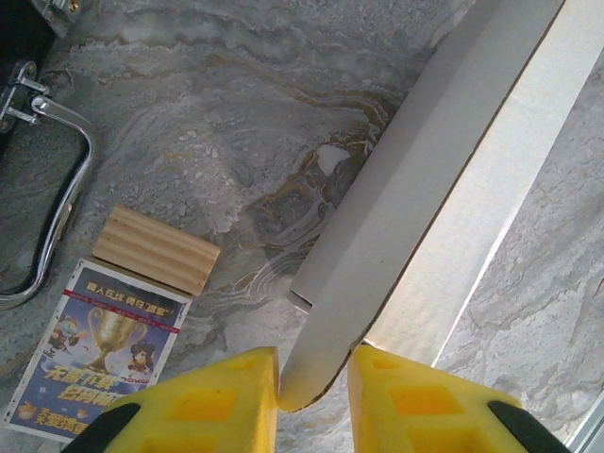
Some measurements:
1. Determine the 3D coordinates of the small printed card in the camera frame, defined as x right, y down, z forward, and express them in centimetres.
-10.5, 6.5, 18.7
